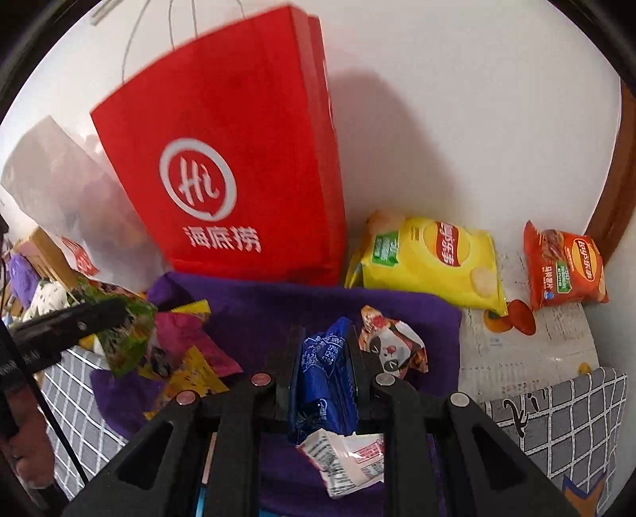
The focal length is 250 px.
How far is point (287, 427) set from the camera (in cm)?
6.1

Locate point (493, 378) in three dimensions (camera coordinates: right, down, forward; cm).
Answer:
(17.0, 10.7, 18.3)

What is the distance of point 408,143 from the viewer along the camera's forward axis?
0.24 meters

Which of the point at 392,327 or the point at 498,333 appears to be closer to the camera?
the point at 392,327

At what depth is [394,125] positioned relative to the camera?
23.1 cm

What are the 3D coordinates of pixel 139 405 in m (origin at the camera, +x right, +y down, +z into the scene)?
(-0.199, 0.146, 0.179)

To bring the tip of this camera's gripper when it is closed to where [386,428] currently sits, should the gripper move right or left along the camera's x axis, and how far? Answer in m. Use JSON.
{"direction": "right", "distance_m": 0.018}

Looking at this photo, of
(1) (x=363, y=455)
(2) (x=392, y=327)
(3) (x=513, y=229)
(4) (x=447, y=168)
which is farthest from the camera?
(3) (x=513, y=229)

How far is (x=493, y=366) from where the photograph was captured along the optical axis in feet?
0.63

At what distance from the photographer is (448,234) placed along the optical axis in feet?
0.84

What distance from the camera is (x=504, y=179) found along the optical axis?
240 millimetres

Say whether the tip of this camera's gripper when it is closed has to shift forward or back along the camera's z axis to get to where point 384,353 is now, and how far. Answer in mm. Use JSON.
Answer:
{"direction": "forward", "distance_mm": 31}

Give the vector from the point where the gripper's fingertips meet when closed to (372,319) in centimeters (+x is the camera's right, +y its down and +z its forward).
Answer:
(3.8, 0.2, 5.8)

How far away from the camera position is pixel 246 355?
9.12 inches

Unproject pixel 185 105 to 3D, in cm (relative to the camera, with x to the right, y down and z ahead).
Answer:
(-9.9, -11.9, 12.6)

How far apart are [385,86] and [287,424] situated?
28.9 cm

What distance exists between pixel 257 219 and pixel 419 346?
0.17 metres

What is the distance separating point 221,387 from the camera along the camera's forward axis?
18.3 cm

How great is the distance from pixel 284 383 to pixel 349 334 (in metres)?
0.04

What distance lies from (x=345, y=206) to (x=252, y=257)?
5.71 inches

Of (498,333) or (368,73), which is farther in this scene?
(498,333)

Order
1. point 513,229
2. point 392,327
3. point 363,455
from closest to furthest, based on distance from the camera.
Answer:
point 363,455 < point 392,327 < point 513,229

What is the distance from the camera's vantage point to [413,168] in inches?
10.38

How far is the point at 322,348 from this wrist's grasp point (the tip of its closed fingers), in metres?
0.03

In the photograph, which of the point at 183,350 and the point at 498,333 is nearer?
the point at 183,350

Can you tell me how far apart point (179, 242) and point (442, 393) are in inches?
12.07

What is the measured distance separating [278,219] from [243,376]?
0.15 m
